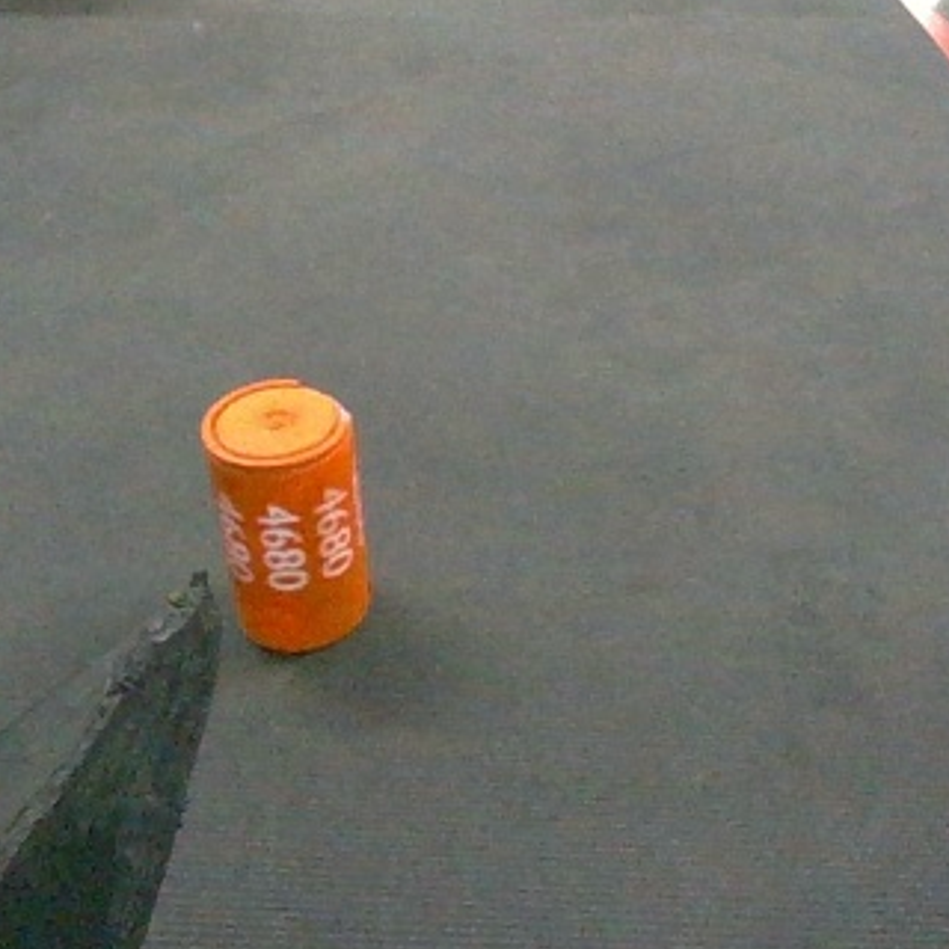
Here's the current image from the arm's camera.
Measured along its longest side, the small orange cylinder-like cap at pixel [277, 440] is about 9 centimetres.
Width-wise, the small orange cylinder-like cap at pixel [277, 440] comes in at 4 centimetres.
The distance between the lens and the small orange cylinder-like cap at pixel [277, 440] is 36 centimetres.
